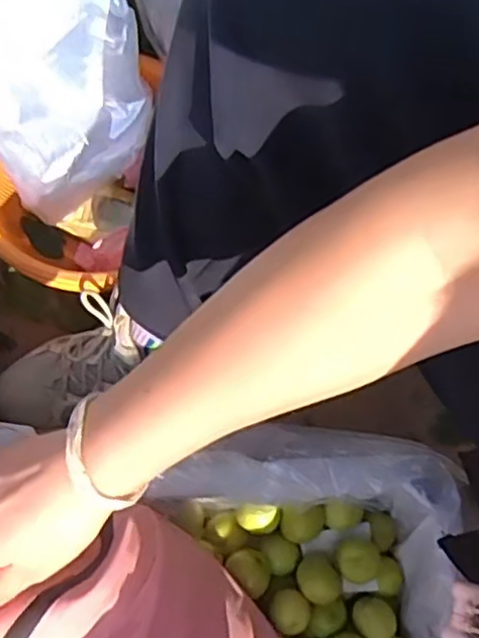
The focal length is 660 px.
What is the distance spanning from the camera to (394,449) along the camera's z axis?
481 mm

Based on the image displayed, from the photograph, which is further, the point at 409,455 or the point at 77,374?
the point at 77,374

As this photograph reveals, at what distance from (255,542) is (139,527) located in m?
0.137

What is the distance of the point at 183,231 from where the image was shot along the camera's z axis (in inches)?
17.52

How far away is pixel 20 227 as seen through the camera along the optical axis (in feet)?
2.344

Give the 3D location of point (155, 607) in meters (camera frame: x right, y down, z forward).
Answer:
(-0.047, 0.159, 0.374)

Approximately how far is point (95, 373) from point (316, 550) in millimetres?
243

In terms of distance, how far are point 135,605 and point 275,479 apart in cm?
13.2

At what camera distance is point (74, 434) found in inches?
12.80

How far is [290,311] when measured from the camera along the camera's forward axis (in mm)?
252

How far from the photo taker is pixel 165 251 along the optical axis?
0.475 m

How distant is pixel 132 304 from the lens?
0.532 m

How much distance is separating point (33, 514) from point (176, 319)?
0.225 m

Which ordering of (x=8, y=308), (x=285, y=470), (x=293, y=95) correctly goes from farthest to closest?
(x=8, y=308) > (x=285, y=470) > (x=293, y=95)

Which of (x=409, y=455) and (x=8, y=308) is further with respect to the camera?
(x=8, y=308)

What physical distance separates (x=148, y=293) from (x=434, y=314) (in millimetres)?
306

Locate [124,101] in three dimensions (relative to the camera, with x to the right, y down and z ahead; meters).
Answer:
(-0.112, -0.213, 0.633)

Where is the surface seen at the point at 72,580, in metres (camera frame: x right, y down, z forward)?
(-0.094, 0.146, 0.373)

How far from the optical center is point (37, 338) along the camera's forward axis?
0.711 m

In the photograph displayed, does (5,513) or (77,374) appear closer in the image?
(5,513)

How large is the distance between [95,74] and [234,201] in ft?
1.050

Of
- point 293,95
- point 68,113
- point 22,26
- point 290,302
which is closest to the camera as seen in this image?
point 290,302

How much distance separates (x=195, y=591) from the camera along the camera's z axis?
16.49 inches
